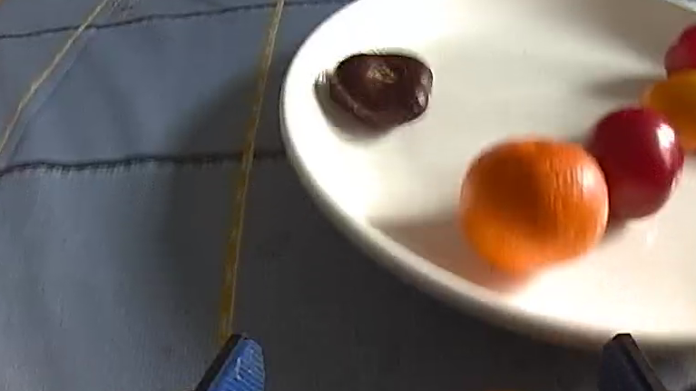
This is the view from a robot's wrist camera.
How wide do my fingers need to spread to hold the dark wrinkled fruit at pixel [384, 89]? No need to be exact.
About 43 mm
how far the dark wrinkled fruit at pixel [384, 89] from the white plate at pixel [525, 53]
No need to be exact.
About 103 mm
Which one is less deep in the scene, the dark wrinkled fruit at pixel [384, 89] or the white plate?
The dark wrinkled fruit
